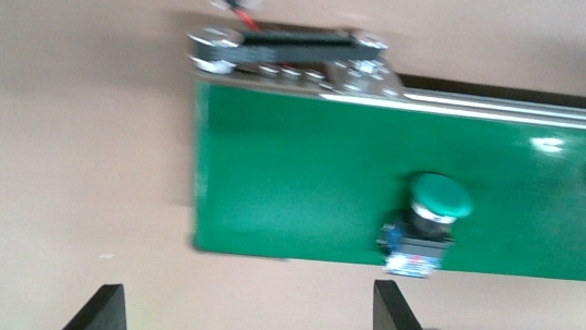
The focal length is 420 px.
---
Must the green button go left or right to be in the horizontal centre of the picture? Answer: left
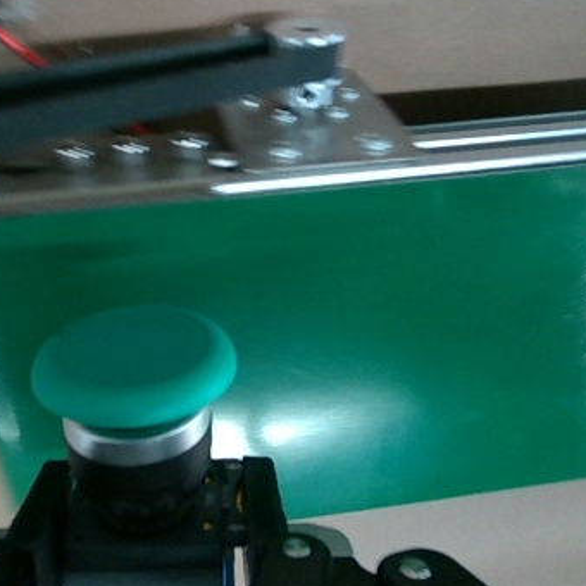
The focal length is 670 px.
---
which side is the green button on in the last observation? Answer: left
